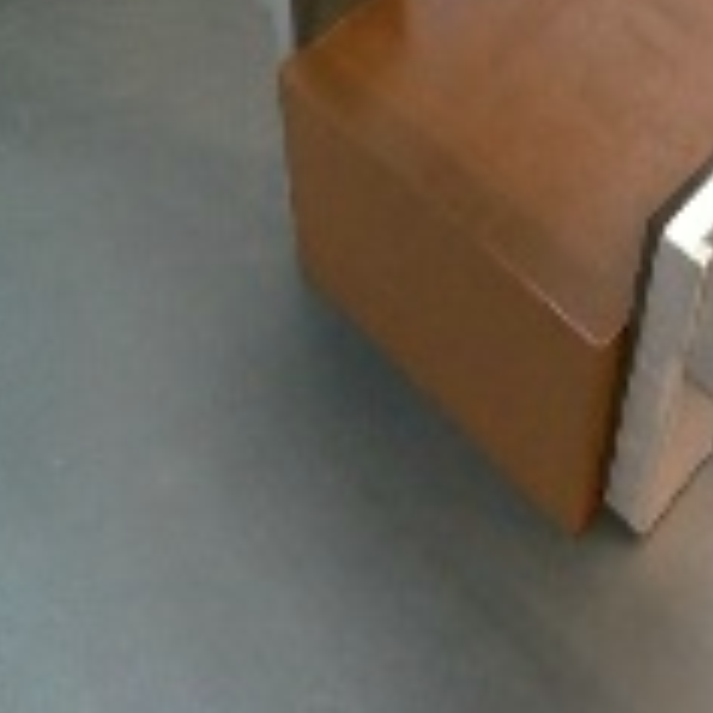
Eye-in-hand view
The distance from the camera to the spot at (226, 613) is 5.1 inches.
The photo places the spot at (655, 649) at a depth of 4.8 inches.
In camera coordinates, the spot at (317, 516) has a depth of 5.4 inches.
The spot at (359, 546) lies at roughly 5.3 inches from the camera.
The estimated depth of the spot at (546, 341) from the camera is 5.0 inches.
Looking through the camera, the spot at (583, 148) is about 5.6 inches away.
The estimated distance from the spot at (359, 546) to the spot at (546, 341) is 1.3 inches.
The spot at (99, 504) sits 5.5 inches from the camera.
